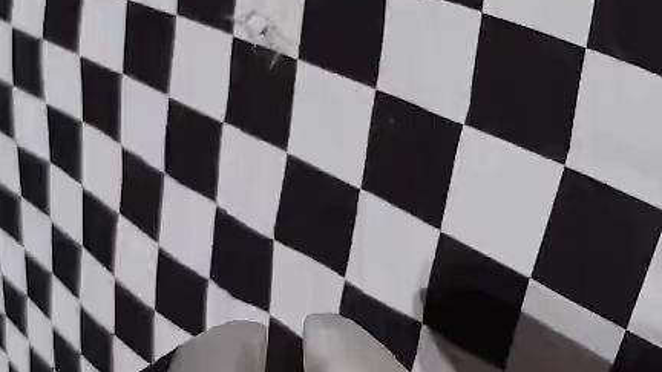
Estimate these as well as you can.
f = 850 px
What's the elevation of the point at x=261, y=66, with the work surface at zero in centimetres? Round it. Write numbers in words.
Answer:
zero centimetres
